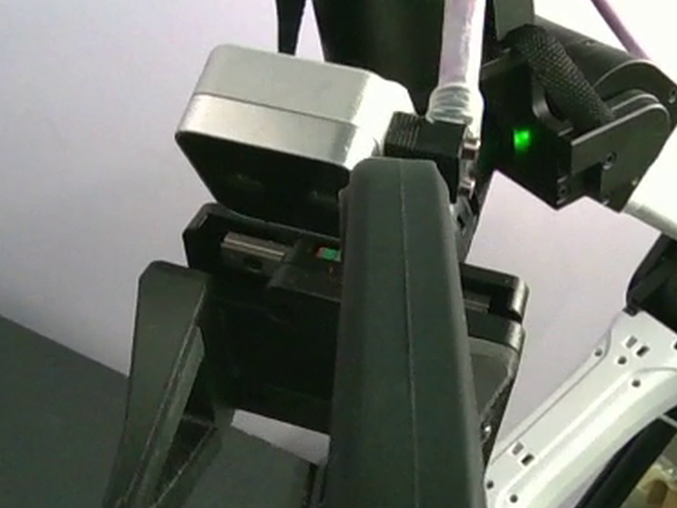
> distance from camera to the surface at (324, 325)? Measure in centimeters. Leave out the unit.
20.1
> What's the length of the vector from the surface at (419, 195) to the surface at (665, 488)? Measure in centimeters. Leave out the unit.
309.5
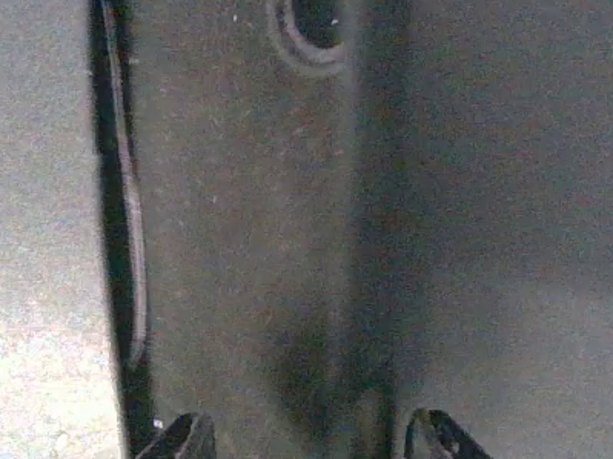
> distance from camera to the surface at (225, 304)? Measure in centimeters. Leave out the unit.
13.8
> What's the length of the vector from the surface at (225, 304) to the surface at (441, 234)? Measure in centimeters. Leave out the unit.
5.1
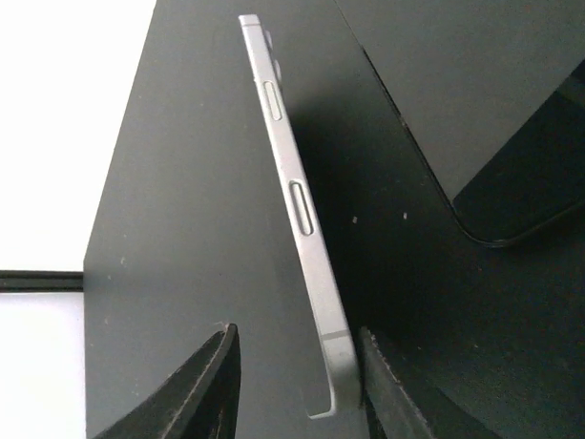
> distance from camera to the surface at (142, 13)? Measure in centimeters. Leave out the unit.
45.1
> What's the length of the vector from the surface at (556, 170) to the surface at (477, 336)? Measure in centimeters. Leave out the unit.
4.5
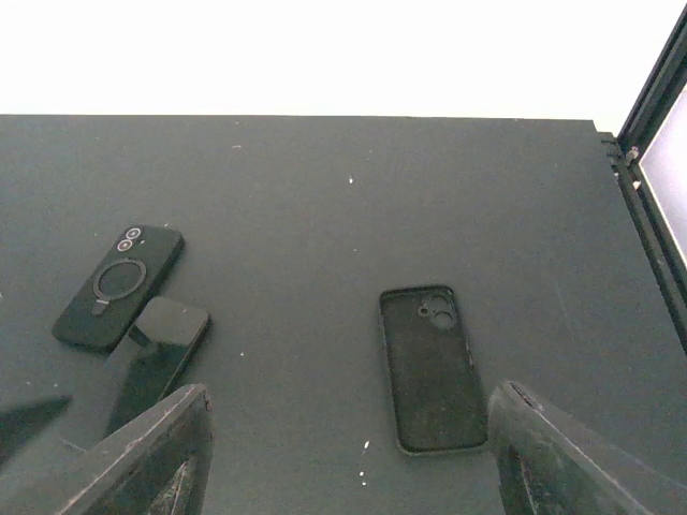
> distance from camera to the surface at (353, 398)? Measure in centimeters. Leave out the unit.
34.8
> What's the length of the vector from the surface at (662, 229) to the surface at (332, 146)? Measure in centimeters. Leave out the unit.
40.3
